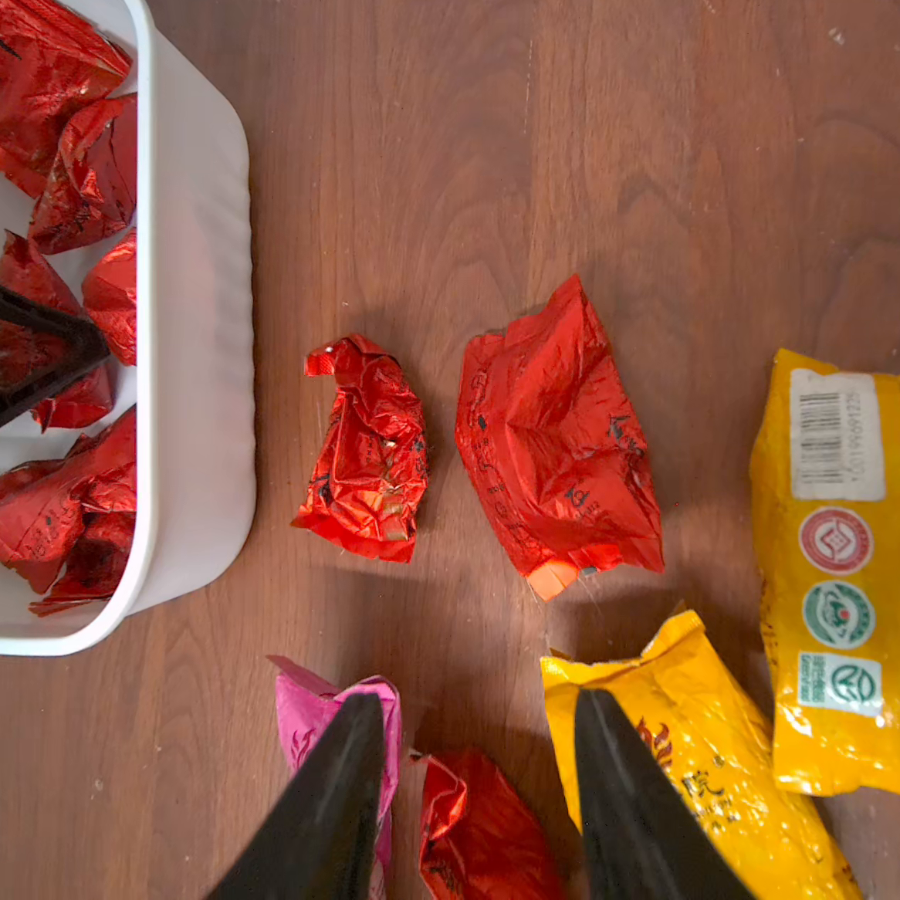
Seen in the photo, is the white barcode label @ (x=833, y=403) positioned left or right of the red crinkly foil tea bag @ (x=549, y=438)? right
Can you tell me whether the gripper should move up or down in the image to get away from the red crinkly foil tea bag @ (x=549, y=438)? down
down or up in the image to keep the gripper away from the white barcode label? down
